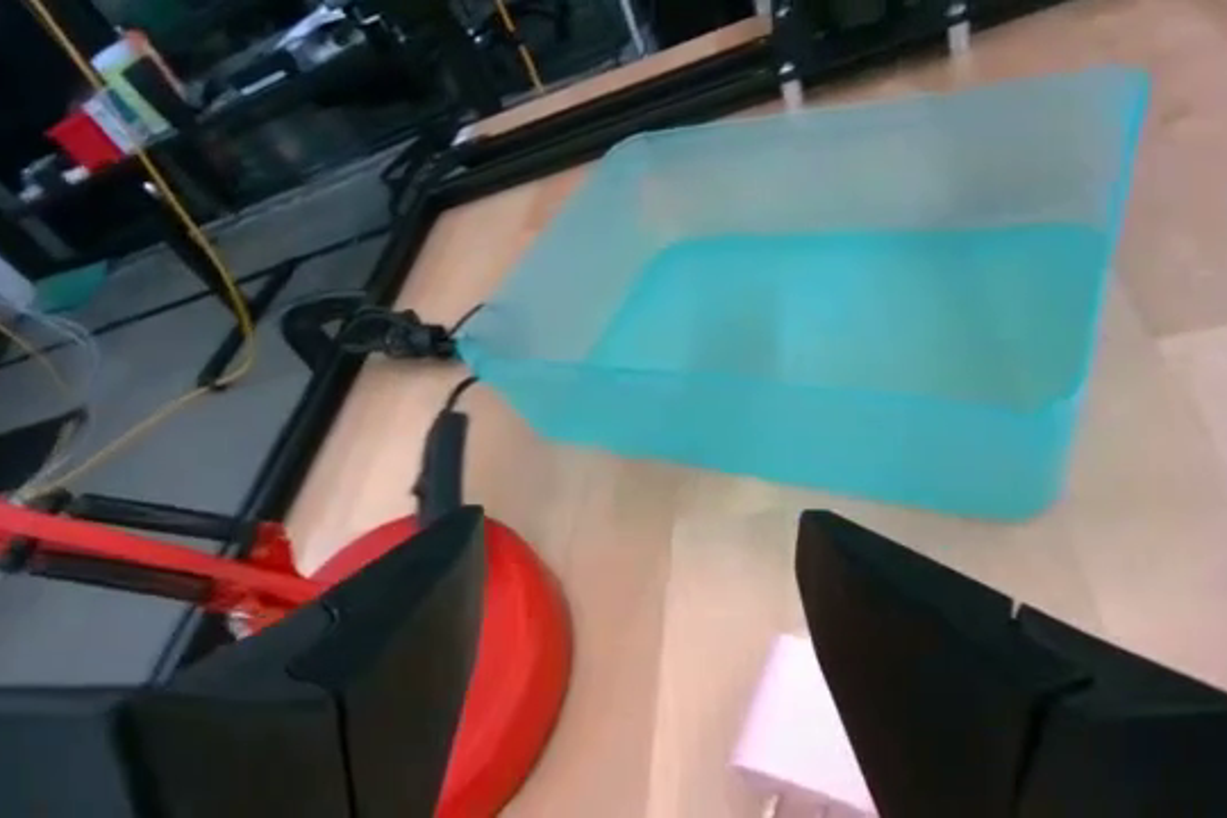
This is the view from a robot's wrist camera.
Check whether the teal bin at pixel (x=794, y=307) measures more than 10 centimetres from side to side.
Yes
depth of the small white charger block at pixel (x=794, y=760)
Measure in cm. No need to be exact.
Approximately 20 centimetres
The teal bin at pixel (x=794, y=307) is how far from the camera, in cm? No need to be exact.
Approximately 37 centimetres
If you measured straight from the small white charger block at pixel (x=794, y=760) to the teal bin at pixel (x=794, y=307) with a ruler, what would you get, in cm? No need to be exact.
Approximately 23 centimetres
